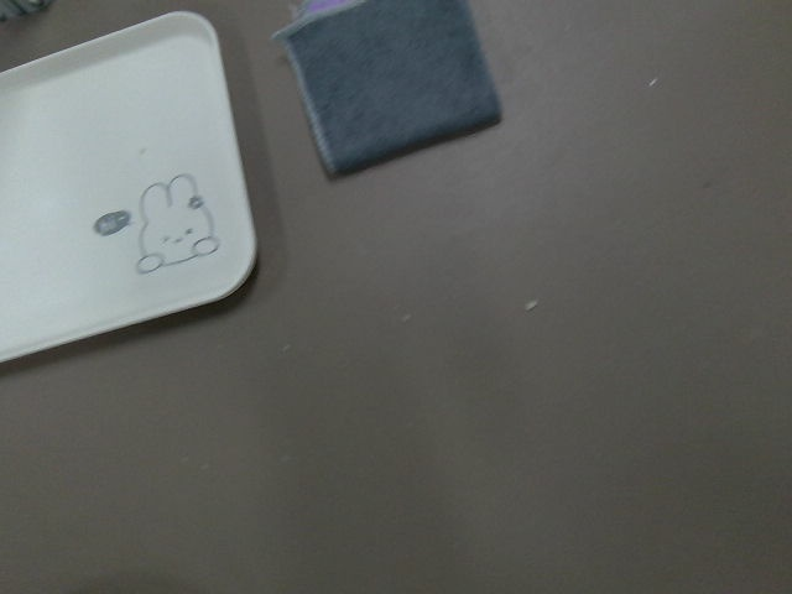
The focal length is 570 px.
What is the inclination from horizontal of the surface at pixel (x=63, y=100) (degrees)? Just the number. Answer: 1
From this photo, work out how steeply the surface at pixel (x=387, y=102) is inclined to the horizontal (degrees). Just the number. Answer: 2
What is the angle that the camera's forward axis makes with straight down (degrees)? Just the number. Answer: 14
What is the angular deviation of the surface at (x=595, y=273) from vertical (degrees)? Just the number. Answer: 90
